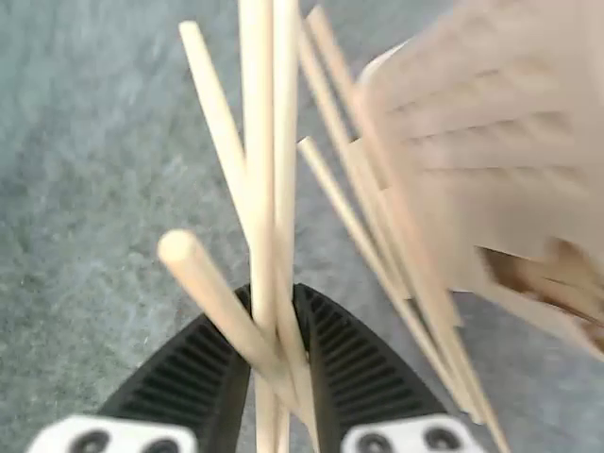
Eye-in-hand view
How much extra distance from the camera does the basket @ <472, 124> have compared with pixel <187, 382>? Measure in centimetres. 5.3 cm, approximately.
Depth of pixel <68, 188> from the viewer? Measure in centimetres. Roughly 21.2 cm.
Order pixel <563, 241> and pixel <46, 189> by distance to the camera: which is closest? That would be pixel <563, 241>.
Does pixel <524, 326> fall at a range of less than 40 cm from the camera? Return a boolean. True
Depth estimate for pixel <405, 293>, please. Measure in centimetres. About 24.8 cm.
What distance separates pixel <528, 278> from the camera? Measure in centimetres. Approximately 16.5 cm.
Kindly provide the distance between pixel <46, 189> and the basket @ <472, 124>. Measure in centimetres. I get 19.7 cm.
